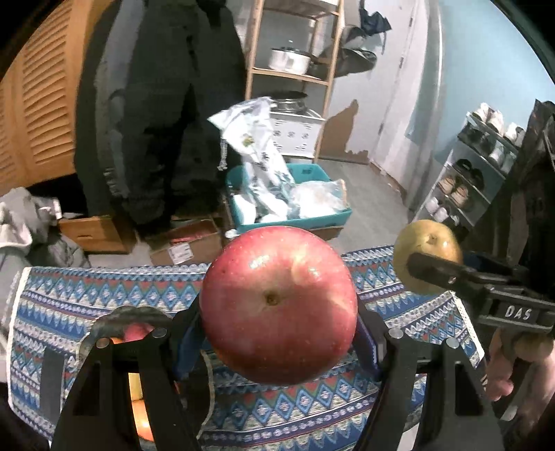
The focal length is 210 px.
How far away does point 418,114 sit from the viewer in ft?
4.007

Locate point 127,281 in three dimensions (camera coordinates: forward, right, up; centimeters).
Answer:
(32.9, -28.4, -9.1)

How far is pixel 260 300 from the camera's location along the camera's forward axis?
73 mm

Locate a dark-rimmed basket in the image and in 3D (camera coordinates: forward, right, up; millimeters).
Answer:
(121, 314), at (263, -253, -132)

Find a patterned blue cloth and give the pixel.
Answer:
[87, 305]

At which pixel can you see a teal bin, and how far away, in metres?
(313, 222), 0.587 metres

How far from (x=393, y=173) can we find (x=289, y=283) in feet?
6.437

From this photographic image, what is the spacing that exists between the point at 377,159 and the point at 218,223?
5.438 ft

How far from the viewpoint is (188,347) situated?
0.234ft

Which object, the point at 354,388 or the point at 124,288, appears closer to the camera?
the point at 354,388

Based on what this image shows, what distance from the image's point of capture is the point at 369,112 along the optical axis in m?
1.461

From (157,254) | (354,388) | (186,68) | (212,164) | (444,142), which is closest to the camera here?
(354,388)

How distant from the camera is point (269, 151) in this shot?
0.627 metres

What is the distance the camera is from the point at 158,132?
1.272 ft

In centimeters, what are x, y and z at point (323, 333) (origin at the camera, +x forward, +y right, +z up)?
(6.9, 1.7, -3.6)

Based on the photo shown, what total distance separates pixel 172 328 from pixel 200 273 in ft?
1.046

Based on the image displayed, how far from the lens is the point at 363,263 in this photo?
45.3cm

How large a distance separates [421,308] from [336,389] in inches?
11.42

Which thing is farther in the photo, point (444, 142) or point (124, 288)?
point (444, 142)

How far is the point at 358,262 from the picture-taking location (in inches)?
17.70

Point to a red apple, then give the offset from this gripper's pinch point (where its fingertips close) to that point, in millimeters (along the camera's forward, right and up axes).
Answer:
(279, 305), offset (-58, 1, 9)

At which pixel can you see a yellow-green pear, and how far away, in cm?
(429, 243), 12.4 cm
